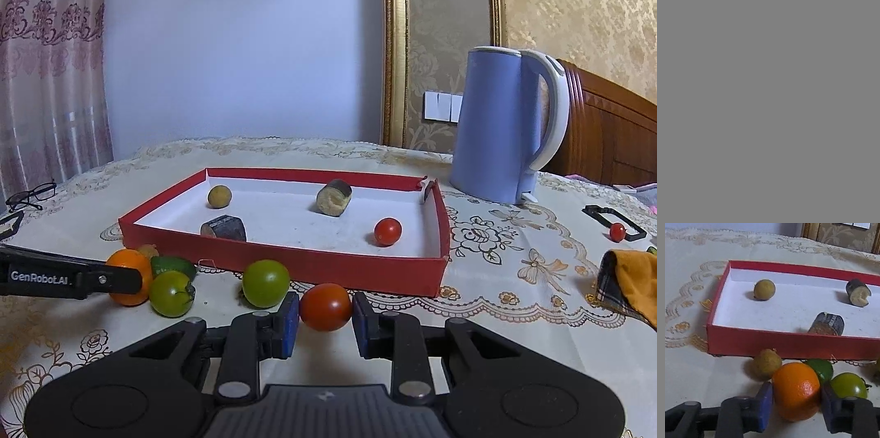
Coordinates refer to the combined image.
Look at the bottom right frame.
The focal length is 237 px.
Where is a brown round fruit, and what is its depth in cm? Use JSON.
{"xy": [764, 290], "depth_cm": 31.7}
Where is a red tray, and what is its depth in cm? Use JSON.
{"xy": [830, 348], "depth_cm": 23.5}
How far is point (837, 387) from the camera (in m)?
0.18
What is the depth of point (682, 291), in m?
0.32
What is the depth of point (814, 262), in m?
0.53
